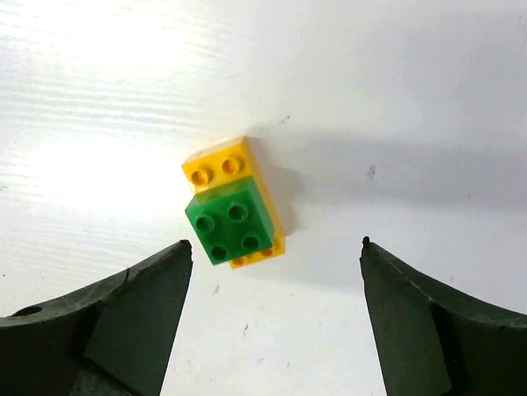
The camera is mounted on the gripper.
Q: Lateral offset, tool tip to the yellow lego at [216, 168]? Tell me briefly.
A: Probably 29 millimetres left.
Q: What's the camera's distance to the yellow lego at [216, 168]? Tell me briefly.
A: Looks like 164 millimetres.
